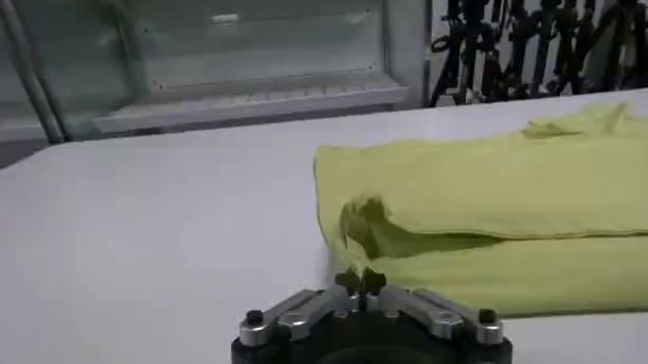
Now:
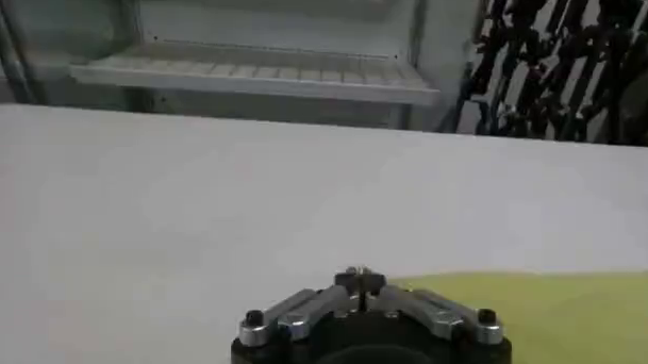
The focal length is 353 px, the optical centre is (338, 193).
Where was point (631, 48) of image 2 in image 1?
[580, 24]
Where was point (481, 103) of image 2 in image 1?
[454, 95]
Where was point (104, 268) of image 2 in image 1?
[161, 214]
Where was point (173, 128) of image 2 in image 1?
[189, 139]
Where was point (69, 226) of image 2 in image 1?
[131, 199]
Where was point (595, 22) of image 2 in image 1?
[539, 7]
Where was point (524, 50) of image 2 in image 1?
[480, 41]
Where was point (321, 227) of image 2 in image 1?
[303, 176]
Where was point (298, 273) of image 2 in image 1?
[287, 200]
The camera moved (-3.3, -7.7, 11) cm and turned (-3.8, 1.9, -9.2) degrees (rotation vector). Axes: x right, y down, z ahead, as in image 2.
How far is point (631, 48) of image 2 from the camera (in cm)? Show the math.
Same point in image 1: (580, 24)
Lens distortion: small
With the camera's turn undone = (580, 24) rotated by (3.8, -1.9, 9.2) degrees = (596, 40)
Shift in x = 596 - 631 = -35 px
Pixels from centre = 596 - 338 = 258 px
Depth = (focal length * move right - pixels from centre * move ahead) / shift = (353 * (-3.3) - 258 * 11) / (-35) = (-1164.9 - 2838) / (-35) = -4002.9 / (-35) = 114.4 cm
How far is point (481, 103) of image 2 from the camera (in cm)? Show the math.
Same point in image 1: (454, 95)
Lens distortion: small
With the camera's turn undone = (454, 95) rotated by (3.8, -1.9, 9.2) degrees = (459, 90)
Shift in x = 459 - 481 = -22 px
Pixels from centre = 459 - 338 = 121 px
Depth = (focal length * move right - pixels from centre * move ahead) / shift = (353 * (-3.3) - 121 * 11) / (-22) = (-1164.9 - 1331) / (-22) = -2495.9 / (-22) = 113.5 cm
